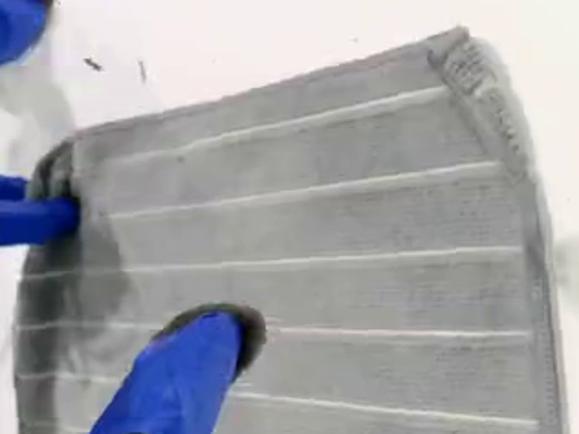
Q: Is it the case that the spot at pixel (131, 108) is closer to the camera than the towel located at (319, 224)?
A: No.
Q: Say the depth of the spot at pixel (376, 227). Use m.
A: About 0.283 m.
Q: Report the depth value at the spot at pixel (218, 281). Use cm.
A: About 34.2 cm.
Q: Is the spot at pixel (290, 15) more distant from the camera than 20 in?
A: No.
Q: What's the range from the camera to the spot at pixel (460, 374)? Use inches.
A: About 10.0 in.
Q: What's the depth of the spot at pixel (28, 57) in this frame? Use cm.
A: About 48.1 cm.
